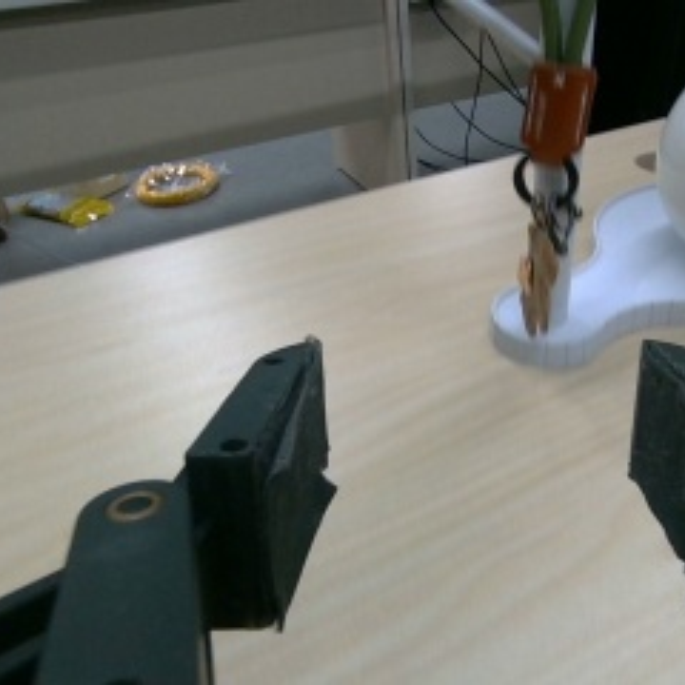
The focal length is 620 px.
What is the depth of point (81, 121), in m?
1.294
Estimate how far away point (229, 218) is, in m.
1.924
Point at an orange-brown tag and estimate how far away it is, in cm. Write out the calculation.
Position in the image: (557, 107)
Opposite edges: (550, 164), (565, 65)
Apparent span = sqrt((565 - 550)^2 + (164 - 65)^2) = 100 px
Physical span ≈ 3.7 cm
Distance from the camera = focal length * physical span / apparent span = 620 * 3.7 / 100 = 22.9 cm
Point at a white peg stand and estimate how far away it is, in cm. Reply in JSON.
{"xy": [646, 286], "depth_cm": 32.7}
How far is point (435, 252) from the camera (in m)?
0.393
